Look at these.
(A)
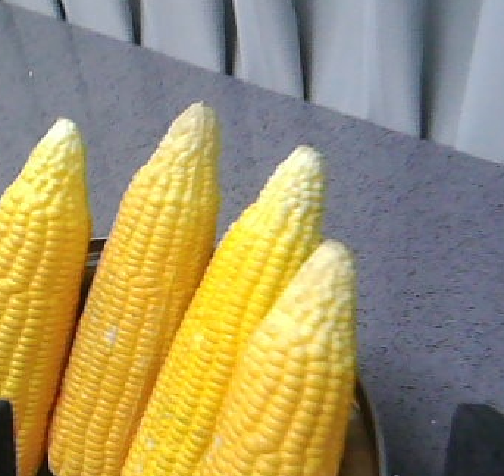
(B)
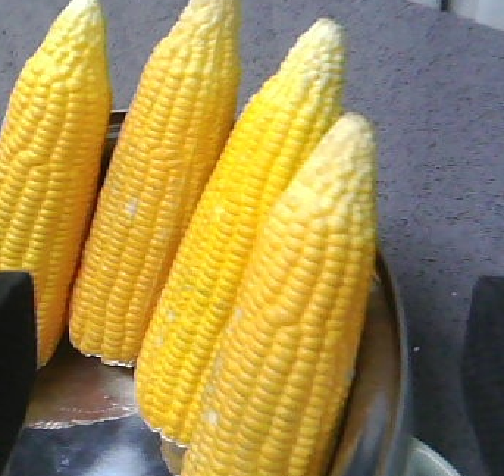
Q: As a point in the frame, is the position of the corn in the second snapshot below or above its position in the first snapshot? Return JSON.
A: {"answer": "above"}
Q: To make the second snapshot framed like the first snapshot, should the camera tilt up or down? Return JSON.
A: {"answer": "up"}
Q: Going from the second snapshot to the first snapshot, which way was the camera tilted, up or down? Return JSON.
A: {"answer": "up"}
